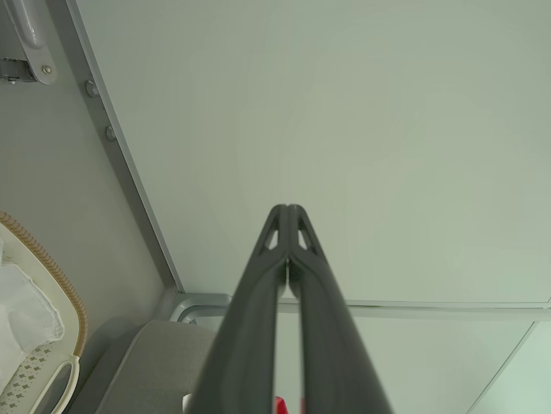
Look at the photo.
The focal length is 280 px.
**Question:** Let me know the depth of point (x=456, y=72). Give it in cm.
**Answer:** 46.9 cm

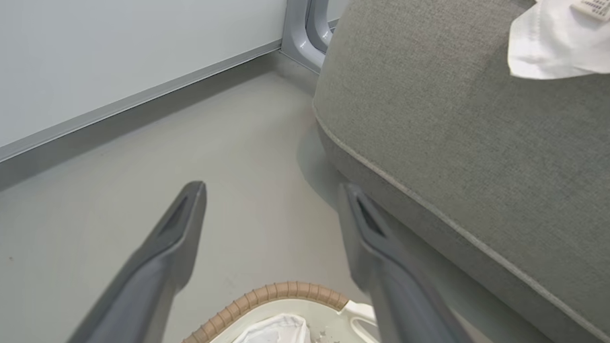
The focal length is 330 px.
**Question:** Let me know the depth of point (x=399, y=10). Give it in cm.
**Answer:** 30.9 cm

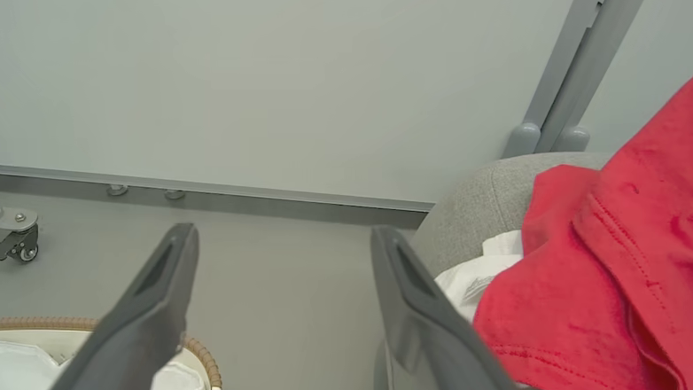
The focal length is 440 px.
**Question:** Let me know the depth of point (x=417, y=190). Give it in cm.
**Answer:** 75.0 cm

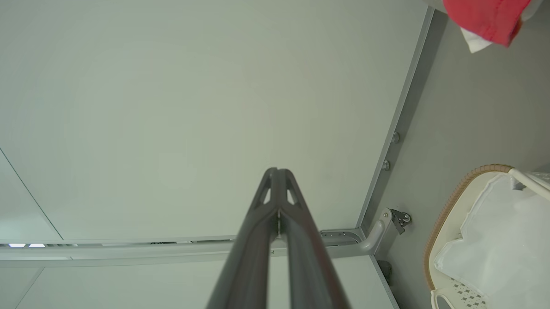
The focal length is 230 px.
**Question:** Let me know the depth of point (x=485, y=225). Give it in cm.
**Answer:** 40.0 cm

